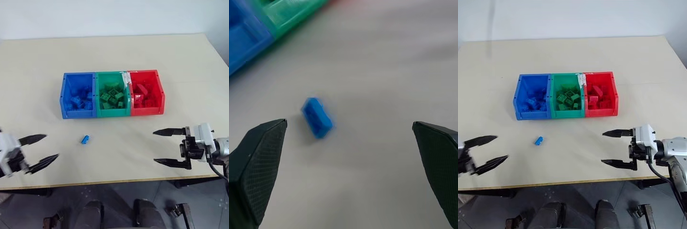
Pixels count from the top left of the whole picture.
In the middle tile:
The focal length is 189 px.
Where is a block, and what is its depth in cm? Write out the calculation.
Pixel: (317, 118)
Edges: (307, 122), (326, 112)
Span in pixels = sqrt((326 - 307)**2 + (122 - 112)**2) = 21 px
Actual span ~ 1.8 cm
Depth = focal length * actual span / span in pixels = 189 * 1.8 / 21 = 16.2 cm
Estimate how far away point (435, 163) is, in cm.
7.8
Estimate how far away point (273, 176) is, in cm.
8.1
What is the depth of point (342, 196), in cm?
11.7
